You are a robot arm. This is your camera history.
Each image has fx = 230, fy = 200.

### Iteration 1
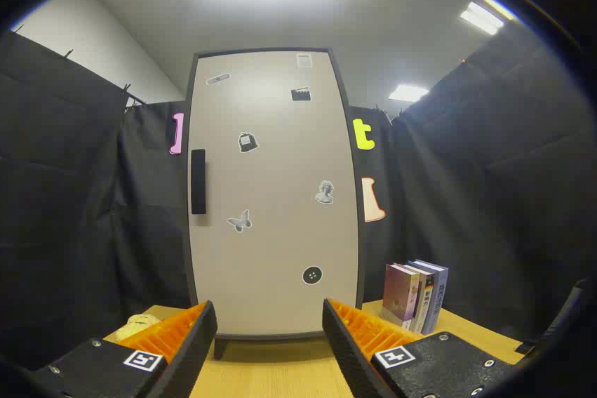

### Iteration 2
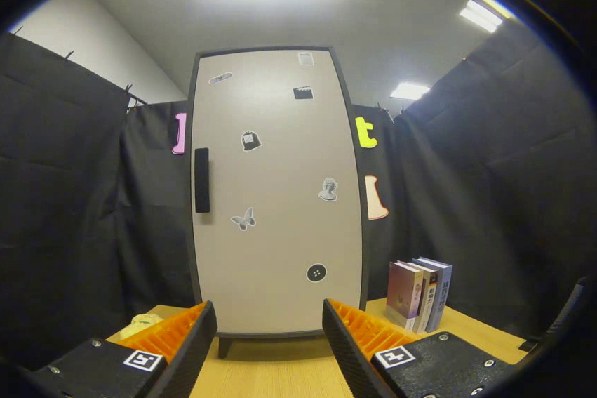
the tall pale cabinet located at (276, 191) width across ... 0.339 m
